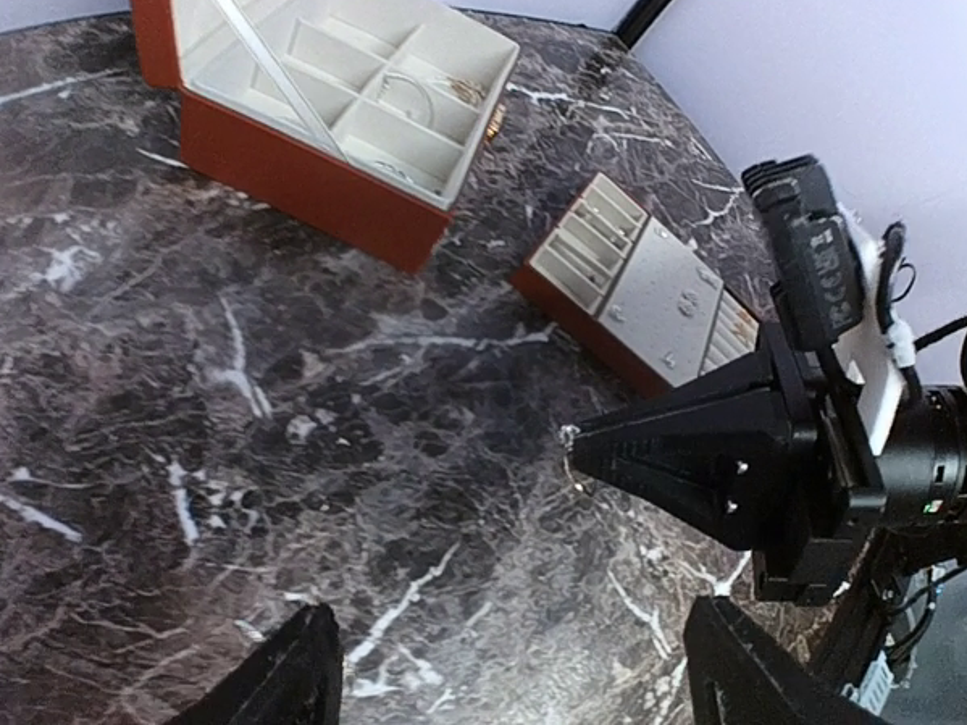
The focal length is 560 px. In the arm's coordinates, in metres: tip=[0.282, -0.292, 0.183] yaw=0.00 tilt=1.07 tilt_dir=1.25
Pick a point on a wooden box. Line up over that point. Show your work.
Wooden box: at (343, 94)
Going straight down, the gripper lands at: (330, 636)
Gap right in the picture ≈ -0.049 m (measured parallel to the ground, though from here the point appears right of the landing spot)
Gap up in the picture ≈ 0.314 m
Picture right, in the arm's axes = (cos(yaw), sin(yaw)) = (cos(0.00), sin(0.00)) = (1.000, 0.000)
Picture up, in the arm's axes = (-sin(yaw), cos(yaw)) = (0.000, 1.000)
Move = gap right × picture right + gap up × picture up = -0.049 × (1.000, 0.000) + 0.314 × (0.000, 1.000) = (-0.049, 0.314) m
Target = tip + move = (0.282, -0.292) + (-0.049, 0.314) = (0.233, 0.022) m
Distance to move = √((-0.049)² + 0.314²) = 0.318 m
Lined up to begin with (within 0.02 m)? 0.318 ≥ 0.02, so no
